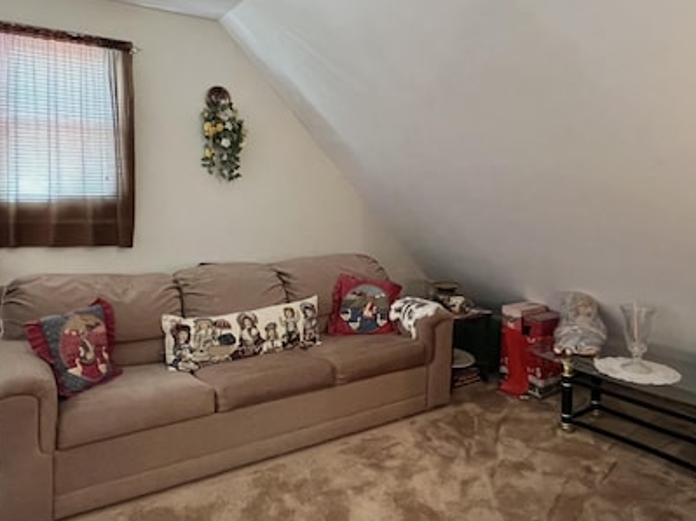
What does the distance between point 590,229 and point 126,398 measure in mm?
2464

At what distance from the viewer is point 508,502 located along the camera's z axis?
2.50 m

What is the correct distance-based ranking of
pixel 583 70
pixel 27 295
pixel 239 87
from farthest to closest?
pixel 239 87, pixel 27 295, pixel 583 70

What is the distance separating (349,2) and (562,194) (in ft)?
4.76

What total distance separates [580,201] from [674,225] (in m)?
0.45

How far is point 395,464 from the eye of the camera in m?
2.84

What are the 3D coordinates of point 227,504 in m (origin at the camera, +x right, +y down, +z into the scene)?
(-0.52, 1.05, 2.51)

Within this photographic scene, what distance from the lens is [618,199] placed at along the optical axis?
8.67 feet

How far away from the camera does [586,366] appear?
10.4 ft

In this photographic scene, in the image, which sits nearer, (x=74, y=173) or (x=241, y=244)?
(x=74, y=173)

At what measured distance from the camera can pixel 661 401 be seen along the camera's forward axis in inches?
141

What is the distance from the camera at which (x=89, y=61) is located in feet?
10.3

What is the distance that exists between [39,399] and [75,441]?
0.24 meters

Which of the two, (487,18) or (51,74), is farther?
(51,74)

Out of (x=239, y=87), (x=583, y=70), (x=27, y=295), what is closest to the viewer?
(x=583, y=70)

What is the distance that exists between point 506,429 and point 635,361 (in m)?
0.83

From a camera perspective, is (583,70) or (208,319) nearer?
(583,70)

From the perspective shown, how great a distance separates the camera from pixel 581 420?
3.34 metres

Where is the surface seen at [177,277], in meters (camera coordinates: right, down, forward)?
(-1.01, 0.09, 3.35)

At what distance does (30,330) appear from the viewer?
2626 millimetres

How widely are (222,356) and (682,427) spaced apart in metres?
2.66

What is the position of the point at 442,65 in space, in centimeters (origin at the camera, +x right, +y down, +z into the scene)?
(44, -92, 253)

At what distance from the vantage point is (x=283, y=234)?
4055mm
